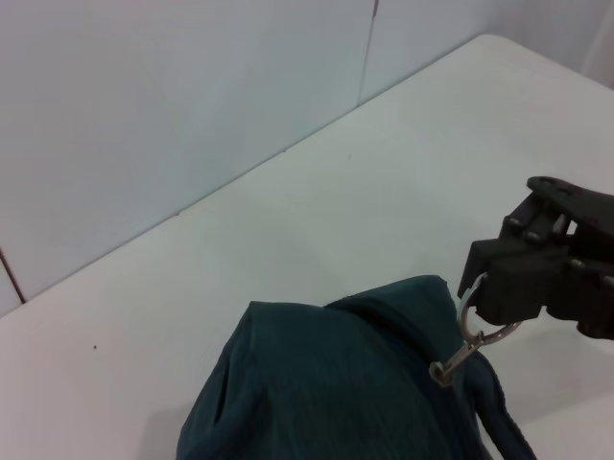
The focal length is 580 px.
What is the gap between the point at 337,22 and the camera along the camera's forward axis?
20.12 inches

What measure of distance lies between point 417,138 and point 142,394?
369 millimetres

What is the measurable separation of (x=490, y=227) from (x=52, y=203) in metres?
0.363

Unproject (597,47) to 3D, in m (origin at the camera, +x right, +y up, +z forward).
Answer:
(0.571, 0.358, 1.138)

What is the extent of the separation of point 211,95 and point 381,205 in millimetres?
183

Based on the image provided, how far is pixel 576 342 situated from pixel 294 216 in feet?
0.810

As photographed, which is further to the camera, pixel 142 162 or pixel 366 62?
pixel 366 62

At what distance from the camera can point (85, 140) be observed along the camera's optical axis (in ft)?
1.288

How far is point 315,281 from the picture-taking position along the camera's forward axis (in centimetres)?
47.0

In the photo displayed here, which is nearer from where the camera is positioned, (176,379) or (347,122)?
(176,379)

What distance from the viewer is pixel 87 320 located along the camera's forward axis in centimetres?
43.3

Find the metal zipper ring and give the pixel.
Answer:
[477,321]

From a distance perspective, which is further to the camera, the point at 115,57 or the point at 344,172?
the point at 344,172

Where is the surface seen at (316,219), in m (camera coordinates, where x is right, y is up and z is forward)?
(0.013, 0.011, 0.516)

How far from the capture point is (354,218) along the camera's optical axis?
520 millimetres

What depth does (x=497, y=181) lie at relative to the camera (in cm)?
56.9

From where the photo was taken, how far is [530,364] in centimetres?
43.6

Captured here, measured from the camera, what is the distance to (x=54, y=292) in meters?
0.447
